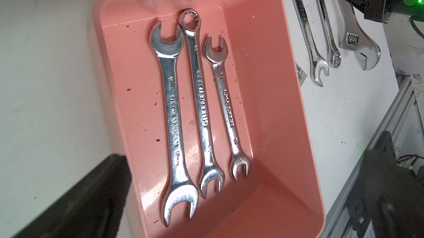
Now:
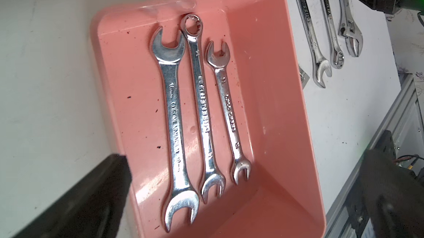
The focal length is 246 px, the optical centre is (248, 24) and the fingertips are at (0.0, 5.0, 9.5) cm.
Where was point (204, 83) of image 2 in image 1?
[203, 77]
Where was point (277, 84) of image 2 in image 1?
[274, 80]
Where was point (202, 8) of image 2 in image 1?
[200, 4]
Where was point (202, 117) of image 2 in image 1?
[201, 111]
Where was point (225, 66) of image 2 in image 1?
[223, 61]
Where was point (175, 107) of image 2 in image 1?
[174, 101]
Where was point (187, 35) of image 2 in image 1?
[185, 30]
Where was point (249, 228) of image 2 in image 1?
[249, 224]
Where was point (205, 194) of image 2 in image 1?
[204, 189]
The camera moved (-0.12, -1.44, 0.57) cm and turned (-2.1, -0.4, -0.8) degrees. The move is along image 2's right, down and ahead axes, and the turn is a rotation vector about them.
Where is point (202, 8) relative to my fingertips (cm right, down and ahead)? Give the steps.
Match in image 1: (200, 4)
Lens distortion: small
Without the rotation = (200, 4) rotated by (2.1, 0.4, 0.8) degrees = (202, -6)
Shift in y = -6 - 8 = -14 px
Pixels from centre = -6 - 24 = -30 px
Depth = (focal length * move down - pixels from centre * move ahead) / shift = (246 * (-1.44) - (-30) * 0.57) / (-14) = (-354.24 - (-17.1)) / (-14) = -337.14 / (-14) = 24.1 cm
Right of the camera = (x - centre x) * depth / focal length = (202 - 248) * 24.1 / 246 = -4.5 cm
Down from the camera = (y - centre y) * depth / focal length = (8 - 24) * 24.1 / 246 = -1.6 cm
From the fingertips = (right, down, depth) - fingertips = (-4.5, -1.6, 24.1) - (0.0, 5.0, 9.5) = (-4.5, -6.6, 14.6) cm
Is that point where the fingertips would close? no
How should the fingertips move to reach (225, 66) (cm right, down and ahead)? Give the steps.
Match in image 1: (223, 61)
Lens distortion: small, but non-square pixels can throw off triangulation
Estimated depth: about 27.0 cm
Right of the camera: about -2.5 cm
Down from the camera: about 4.3 cm
From the fingertips = (right, down, depth) - fingertips = (-2.5, 4.3, 27.0) - (0.0, 5.0, 9.5) = (-2.5, -0.7, 17.5) cm
Is that point where the fingertips would close? no
